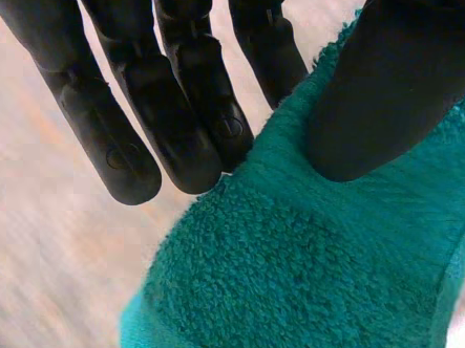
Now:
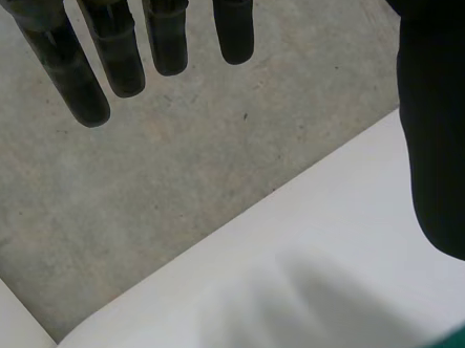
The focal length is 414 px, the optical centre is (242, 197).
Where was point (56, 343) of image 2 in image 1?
out of view
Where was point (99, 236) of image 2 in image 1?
out of view
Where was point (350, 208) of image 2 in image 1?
out of view
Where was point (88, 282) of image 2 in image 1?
out of view
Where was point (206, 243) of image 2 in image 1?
out of view
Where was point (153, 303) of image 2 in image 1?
out of view
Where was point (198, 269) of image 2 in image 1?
out of view
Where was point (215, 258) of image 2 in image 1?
out of view
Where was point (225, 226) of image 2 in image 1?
out of view
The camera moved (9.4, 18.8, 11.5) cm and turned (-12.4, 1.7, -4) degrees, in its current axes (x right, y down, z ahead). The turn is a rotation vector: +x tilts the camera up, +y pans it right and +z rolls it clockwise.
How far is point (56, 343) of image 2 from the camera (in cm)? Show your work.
In image 1: out of view, so can't triangulate
Depth ≈ 52.7 cm
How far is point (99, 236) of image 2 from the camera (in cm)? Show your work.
In image 1: out of view, so can't triangulate
Depth ≈ 51.4 cm
